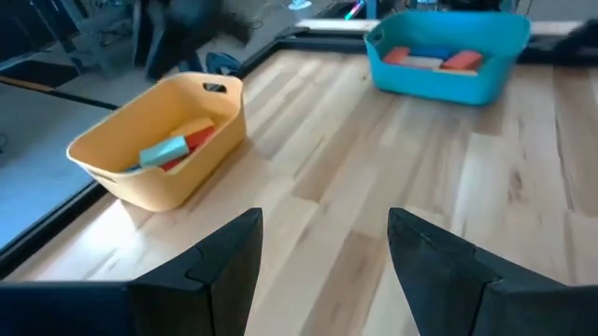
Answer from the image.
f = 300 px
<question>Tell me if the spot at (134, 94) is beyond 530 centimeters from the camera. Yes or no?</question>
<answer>no</answer>
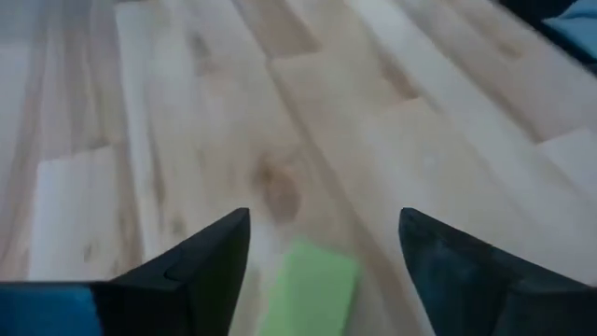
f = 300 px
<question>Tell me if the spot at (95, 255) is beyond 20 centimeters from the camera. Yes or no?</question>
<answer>no</answer>
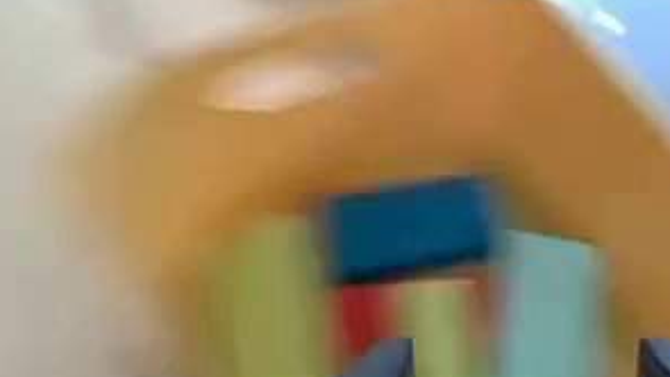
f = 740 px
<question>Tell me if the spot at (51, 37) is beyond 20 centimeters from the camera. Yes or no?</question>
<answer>yes</answer>
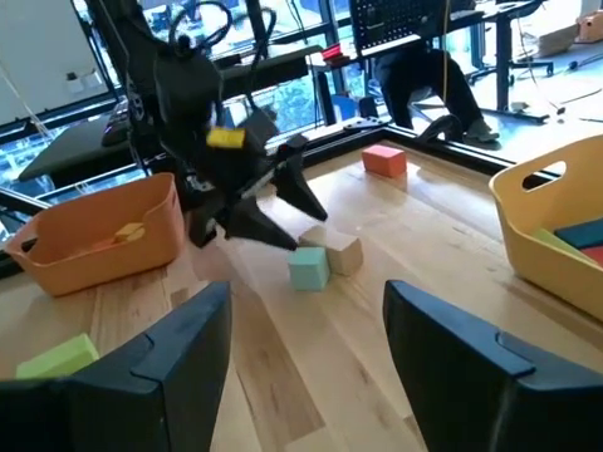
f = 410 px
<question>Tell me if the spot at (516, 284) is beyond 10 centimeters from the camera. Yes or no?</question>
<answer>yes</answer>
